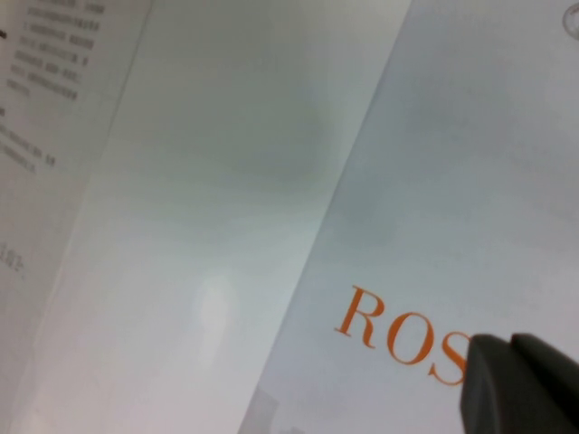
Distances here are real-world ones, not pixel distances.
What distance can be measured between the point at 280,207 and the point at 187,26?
0.090 meters

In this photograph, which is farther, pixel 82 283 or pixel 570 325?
pixel 82 283

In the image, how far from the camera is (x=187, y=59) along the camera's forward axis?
0.762 feet

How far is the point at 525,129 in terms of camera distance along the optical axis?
17.9 centimetres

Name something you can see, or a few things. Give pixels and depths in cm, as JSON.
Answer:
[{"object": "title page", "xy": [433, 182], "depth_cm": 18.7}]

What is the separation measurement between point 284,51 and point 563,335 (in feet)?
0.467

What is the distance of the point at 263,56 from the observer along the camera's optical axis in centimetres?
22.0

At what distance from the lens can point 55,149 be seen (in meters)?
0.252

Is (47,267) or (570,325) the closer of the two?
(570,325)

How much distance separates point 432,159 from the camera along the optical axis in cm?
18.7

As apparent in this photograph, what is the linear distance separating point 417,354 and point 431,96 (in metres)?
0.088

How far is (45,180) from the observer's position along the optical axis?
25.4cm

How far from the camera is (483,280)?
7.12 inches

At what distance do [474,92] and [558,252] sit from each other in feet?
0.192

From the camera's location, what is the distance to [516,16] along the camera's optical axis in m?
0.181

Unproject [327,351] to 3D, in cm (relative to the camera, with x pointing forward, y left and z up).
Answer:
(19.6, -1.4, -4.4)

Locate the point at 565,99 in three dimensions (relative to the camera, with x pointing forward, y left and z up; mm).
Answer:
(176, -88, 41)

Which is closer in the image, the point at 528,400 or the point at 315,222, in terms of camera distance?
the point at 528,400
